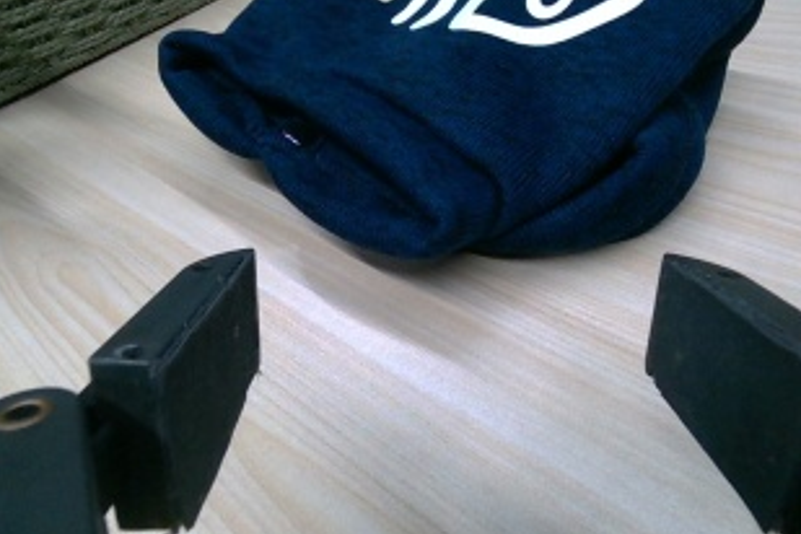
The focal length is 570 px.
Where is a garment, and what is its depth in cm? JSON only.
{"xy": [473, 86], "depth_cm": 19.0}
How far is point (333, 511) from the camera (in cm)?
13.8
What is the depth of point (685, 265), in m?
0.089
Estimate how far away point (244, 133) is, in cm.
20.7
